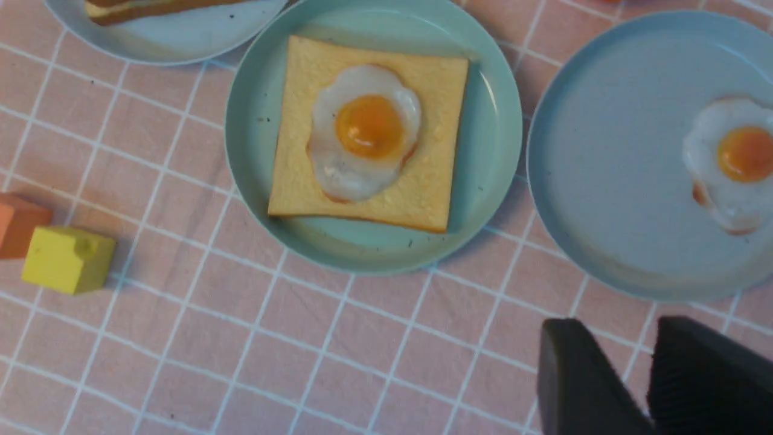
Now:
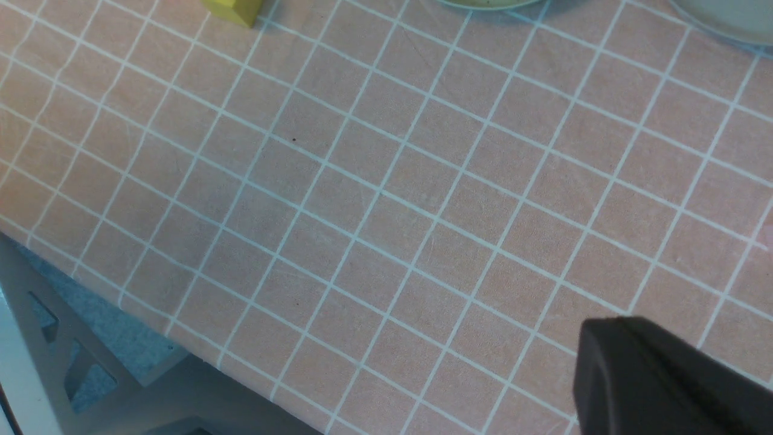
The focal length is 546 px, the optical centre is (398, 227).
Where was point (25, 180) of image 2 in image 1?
out of view
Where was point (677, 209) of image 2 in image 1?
out of view
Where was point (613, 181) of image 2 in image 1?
[526, 432]
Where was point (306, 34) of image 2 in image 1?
[171, 293]
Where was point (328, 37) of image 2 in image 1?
[198, 296]
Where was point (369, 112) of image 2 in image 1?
[258, 378]
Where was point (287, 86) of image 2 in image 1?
[156, 358]
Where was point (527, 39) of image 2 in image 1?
[423, 285]
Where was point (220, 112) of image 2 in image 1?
[79, 388]
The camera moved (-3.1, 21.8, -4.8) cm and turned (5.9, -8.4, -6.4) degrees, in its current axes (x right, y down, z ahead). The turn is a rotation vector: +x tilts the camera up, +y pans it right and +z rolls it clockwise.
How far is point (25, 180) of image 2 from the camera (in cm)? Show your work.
In image 1: out of view, so can't triangulate
Depth ≈ 45.8 cm
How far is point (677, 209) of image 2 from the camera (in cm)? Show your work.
In image 1: out of view, so can't triangulate
Depth ≈ 37.4 cm
